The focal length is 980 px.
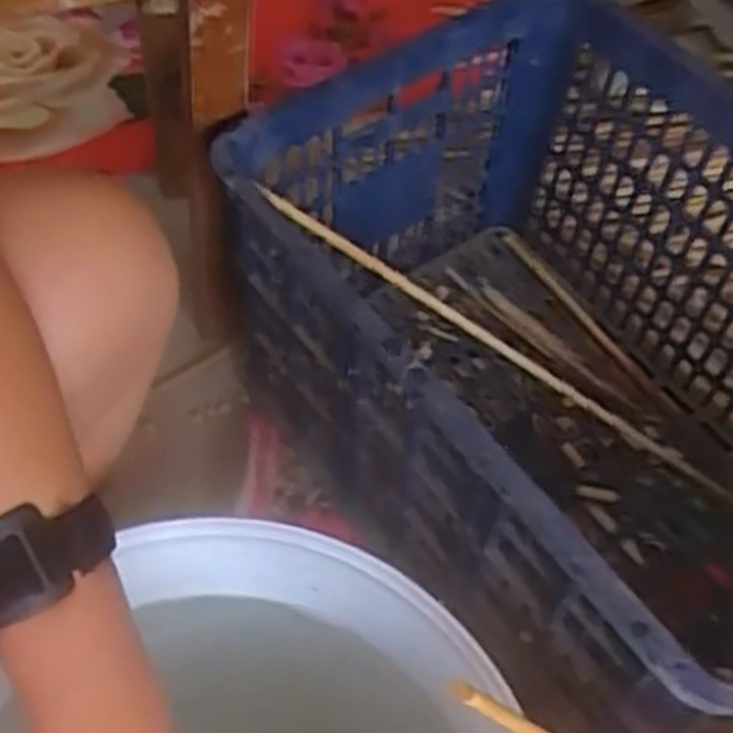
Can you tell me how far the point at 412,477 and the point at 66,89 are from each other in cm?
67.4

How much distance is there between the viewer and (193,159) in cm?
93.3

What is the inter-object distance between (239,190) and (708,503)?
49.1 cm

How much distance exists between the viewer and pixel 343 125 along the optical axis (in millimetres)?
781

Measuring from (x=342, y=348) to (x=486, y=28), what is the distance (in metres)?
0.306

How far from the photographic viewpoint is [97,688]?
0.343 metres

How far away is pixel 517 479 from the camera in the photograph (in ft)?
1.849

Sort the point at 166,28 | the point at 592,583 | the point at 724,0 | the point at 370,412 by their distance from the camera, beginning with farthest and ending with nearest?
the point at 724,0 > the point at 166,28 > the point at 370,412 > the point at 592,583

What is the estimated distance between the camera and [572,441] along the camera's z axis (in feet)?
2.946

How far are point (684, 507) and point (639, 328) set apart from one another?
0.558ft

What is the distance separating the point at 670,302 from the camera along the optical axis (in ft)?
2.942

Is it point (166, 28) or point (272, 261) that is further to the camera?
point (166, 28)

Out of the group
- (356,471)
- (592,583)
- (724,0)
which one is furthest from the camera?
(724,0)

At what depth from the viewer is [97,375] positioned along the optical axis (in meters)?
0.404

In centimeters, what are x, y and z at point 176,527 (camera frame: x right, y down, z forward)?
(-9.2, 7.8, 46.7)

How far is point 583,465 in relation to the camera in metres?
0.881

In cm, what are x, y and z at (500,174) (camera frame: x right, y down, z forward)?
(12.6, -18.1, 97.6)

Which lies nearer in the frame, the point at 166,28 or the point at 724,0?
the point at 166,28

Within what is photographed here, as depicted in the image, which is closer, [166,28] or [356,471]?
[356,471]

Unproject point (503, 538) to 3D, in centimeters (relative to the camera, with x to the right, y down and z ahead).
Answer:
(8.5, 10.8, 62.3)

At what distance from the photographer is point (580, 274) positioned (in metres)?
0.985

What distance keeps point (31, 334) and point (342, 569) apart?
200 millimetres

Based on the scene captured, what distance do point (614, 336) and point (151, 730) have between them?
71.5 centimetres
